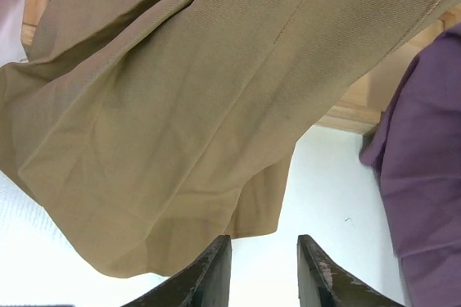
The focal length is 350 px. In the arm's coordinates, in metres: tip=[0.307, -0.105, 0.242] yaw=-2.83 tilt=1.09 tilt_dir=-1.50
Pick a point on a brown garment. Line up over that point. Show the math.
Brown garment: at (157, 107)
Going straight down, the gripper lands at: (171, 248)
Gap right in the image ≈ -0.035 m
Gap up in the image ≈ 0.085 m
Image right, in the arm's axes = (cos(yaw), sin(yaw)) = (cos(-2.83), sin(-2.83)) = (-0.952, -0.307)
Image up, in the arm's axes = (-sin(yaw), cos(yaw)) = (0.307, -0.952)
Move = gap right × image right + gap up × image up = -0.035 × (-0.952, -0.307) + 0.085 × (0.307, -0.952) = (0.059, -0.070) m
Goal = tip + move = (0.307, -0.105) + (0.059, -0.070) = (0.366, -0.175) m
Length of the move = √(0.059² + (-0.070)²) = 0.092 m
Lined up before moving (within 0.02 m)? 0.092 ≥ 0.02, so no
